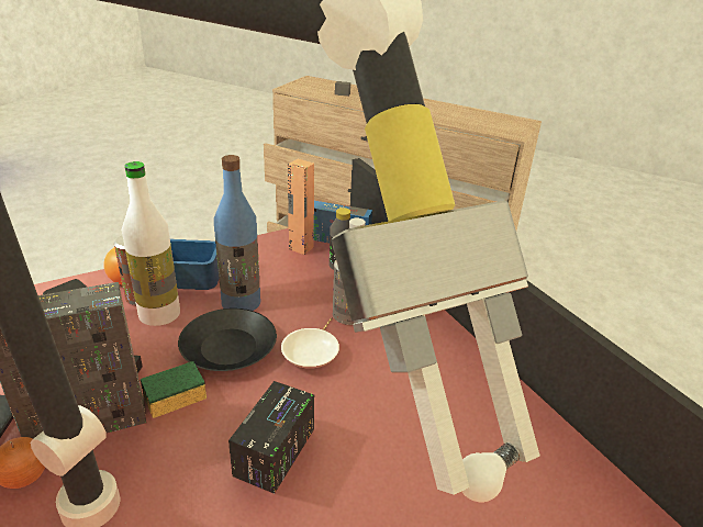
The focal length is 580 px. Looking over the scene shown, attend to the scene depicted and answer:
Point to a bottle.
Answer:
(236, 243)

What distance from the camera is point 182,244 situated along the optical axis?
1.20m

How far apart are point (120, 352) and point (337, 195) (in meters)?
1.25

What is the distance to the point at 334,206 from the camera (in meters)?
1.31

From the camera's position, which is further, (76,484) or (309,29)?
(76,484)

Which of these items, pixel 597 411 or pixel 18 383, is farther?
pixel 597 411

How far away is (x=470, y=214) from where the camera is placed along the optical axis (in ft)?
1.28

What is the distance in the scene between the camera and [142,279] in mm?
1008

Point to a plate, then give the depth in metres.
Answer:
(227, 339), 1.033 metres

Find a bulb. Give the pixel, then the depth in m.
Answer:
(488, 472), 0.362 m

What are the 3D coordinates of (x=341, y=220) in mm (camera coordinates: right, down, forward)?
(-21, -89, 1190)

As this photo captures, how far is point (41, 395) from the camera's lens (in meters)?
0.62

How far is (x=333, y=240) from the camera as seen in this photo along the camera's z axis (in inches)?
14.55

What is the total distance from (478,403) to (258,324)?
1.346 ft

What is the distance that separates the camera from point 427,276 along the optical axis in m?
0.37

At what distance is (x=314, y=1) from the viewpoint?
384 millimetres

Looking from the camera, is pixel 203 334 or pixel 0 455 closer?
pixel 0 455

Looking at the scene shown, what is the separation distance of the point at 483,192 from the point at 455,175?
192 mm

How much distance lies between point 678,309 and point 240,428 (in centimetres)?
216.3

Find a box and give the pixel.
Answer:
[301, 205]

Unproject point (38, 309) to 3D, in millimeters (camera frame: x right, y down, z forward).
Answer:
(-316, 46, 584)
